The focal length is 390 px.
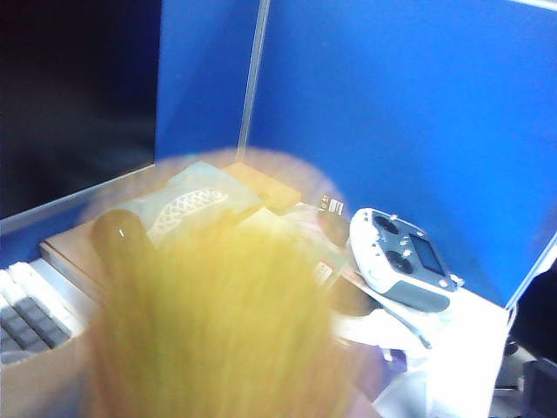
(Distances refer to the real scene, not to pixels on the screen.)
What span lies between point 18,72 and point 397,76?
55.8 cm

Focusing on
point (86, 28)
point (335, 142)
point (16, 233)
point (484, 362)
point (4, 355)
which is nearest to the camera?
point (86, 28)

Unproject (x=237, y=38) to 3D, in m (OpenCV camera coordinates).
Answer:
(-0.089, -0.313, 0.725)

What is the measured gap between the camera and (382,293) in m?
0.615

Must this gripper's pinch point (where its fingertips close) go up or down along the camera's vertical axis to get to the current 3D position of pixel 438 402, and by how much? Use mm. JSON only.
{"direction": "down", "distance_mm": 204}

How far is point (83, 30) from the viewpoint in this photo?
329 millimetres

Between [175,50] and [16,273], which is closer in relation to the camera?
[16,273]

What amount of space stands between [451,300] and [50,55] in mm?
598

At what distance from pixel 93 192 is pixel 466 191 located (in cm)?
58.2

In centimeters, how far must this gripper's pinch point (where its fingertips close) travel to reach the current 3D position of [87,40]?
34.1

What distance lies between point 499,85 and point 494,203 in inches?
7.55

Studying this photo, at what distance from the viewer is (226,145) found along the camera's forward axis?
2.772ft

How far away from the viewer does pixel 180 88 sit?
2.157 ft

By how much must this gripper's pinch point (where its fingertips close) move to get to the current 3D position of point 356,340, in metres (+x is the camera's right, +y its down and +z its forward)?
(0.108, 0.144, 0.459)

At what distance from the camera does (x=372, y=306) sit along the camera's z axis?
61.9cm

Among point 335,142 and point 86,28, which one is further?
point 335,142

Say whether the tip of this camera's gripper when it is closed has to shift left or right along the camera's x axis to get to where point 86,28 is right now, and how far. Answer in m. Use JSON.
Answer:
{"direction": "left", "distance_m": 0.157}

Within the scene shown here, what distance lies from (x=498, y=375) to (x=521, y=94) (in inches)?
16.44

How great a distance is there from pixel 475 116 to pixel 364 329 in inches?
15.03

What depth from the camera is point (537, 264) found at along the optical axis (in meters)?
0.670

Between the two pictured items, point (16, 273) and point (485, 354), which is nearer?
point (16, 273)

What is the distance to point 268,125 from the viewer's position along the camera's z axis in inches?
33.58

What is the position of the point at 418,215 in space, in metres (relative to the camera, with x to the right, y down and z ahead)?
(0.251, 0.010, 0.750)

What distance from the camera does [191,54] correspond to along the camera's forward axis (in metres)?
0.646

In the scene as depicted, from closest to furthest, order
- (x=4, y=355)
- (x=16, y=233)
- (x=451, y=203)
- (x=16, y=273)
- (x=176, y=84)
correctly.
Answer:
(x=4, y=355), (x=16, y=273), (x=16, y=233), (x=176, y=84), (x=451, y=203)

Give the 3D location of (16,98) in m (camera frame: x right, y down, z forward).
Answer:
(-0.211, -0.087, 0.310)

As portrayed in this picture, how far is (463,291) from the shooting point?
71.5cm
